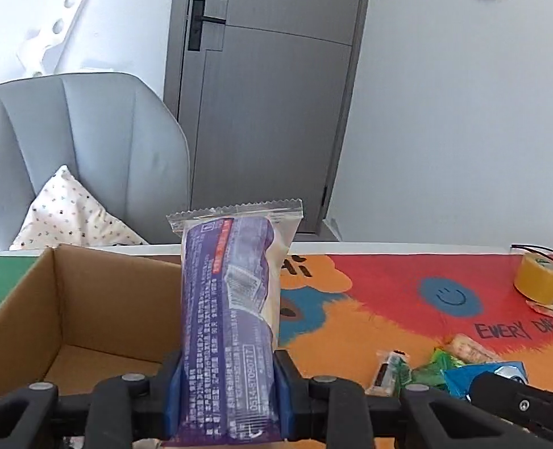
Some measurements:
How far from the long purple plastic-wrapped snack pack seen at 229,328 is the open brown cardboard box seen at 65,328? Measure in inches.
9.5 inches
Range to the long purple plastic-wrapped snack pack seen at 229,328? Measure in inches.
5.2 inches
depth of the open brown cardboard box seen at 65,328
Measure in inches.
12.1 inches
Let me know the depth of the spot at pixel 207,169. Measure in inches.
76.9 inches
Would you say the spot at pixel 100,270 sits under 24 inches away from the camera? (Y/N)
Y
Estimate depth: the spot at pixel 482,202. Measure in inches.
46.2 inches
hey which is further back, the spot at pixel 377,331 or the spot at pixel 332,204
the spot at pixel 332,204
